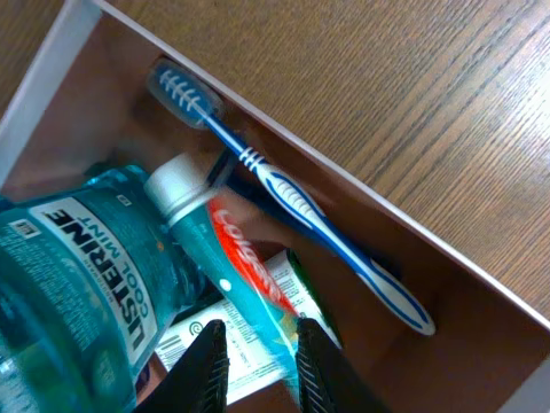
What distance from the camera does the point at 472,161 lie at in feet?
0.645

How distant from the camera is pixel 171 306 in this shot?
0.154 m

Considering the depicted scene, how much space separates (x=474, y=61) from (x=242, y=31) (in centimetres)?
11.8

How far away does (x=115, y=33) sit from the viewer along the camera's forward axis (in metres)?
0.126

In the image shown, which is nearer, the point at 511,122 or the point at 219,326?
the point at 219,326

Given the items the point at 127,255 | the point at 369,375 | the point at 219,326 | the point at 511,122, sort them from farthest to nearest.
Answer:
1. the point at 369,375
2. the point at 511,122
3. the point at 127,255
4. the point at 219,326

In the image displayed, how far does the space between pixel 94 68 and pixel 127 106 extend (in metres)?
0.065

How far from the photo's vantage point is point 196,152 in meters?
0.197

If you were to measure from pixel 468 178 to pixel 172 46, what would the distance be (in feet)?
0.555

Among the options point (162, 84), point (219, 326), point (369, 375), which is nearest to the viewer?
point (219, 326)

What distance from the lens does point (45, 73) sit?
10.9 centimetres

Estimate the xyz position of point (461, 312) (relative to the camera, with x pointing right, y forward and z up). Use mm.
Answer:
(90, 181, -51)

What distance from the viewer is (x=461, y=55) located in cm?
18.7

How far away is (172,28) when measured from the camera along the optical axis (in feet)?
0.621

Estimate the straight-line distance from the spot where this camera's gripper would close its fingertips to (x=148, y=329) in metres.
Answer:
0.055

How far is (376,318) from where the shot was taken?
0.688ft

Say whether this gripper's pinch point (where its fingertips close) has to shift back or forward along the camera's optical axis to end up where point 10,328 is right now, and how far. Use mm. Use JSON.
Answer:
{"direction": "back", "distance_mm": 17}

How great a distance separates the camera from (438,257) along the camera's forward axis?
0.659 feet

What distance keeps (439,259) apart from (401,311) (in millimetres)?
38

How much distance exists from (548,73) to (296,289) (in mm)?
166

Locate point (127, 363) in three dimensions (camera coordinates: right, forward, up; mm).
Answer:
(-44, 109, -47)

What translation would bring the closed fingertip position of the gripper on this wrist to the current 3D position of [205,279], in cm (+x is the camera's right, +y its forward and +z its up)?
(-3.2, 9.4, -0.3)

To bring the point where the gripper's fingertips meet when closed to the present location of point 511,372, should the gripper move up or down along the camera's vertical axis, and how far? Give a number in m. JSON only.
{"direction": "down", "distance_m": 0.027}

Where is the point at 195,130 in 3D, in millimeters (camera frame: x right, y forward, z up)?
(-42, 195, 40)

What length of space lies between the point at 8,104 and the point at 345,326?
0.223 metres

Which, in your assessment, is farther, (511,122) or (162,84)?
(511,122)
